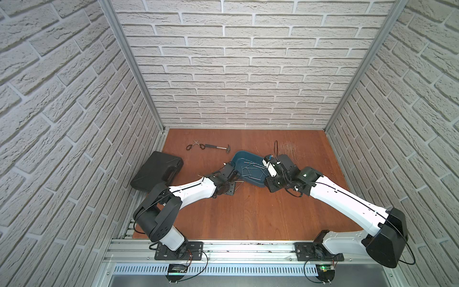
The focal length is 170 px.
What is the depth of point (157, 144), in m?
1.188
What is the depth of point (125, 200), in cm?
87.6
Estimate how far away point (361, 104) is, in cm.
94.1
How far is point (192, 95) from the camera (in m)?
1.070
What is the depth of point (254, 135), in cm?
120.1
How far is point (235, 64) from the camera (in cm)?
91.8
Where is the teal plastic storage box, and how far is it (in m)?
(252, 168), 1.022 m
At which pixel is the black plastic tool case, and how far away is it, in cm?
(159, 166), 96.5 cm
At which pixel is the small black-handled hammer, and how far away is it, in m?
(228, 149), 1.103 m
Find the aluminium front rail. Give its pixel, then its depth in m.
(218, 259), 0.748 m
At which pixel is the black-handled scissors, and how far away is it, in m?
(189, 147), 1.120 m
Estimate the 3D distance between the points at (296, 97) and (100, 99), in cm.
100.6
